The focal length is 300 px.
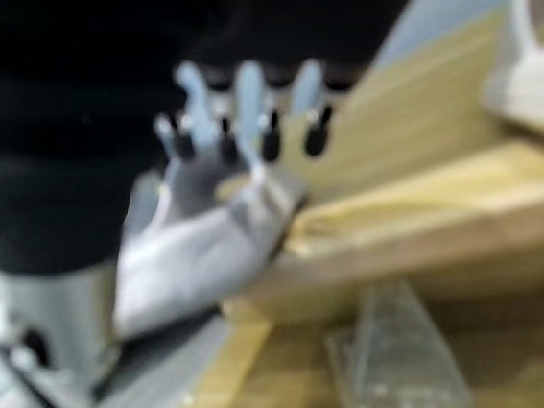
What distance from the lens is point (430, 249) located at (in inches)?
5.61

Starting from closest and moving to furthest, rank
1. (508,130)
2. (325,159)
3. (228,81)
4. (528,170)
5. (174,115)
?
(174,115), (228,81), (528,170), (508,130), (325,159)

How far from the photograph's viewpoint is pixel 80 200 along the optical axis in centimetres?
6.9

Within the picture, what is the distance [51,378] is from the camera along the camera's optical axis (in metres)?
0.115

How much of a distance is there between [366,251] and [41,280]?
13.6 cm

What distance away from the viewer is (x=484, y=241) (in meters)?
0.133

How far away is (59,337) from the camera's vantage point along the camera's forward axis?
103 mm

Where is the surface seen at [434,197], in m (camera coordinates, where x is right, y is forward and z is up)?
(0.083, 0.162, 0.003)

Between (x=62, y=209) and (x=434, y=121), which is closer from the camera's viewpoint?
(x=62, y=209)

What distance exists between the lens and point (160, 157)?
0.242ft

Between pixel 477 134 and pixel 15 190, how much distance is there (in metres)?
0.333

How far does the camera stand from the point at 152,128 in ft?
0.224

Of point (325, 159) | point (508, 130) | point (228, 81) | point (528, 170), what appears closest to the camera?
point (228, 81)

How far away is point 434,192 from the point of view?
0.548 ft

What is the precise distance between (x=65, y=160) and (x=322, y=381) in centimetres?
34.0

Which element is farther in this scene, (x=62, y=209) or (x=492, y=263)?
(x=492, y=263)

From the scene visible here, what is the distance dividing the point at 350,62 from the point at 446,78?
0.253 m

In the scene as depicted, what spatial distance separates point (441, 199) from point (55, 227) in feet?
0.527

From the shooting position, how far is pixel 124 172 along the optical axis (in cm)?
7.1

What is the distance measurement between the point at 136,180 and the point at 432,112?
0.298 m

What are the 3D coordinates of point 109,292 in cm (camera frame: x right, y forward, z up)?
(-6.1, 11.0, -3.3)

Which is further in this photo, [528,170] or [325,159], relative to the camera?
[325,159]

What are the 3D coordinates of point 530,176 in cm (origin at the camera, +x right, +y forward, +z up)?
(10.9, 13.5, 1.2)
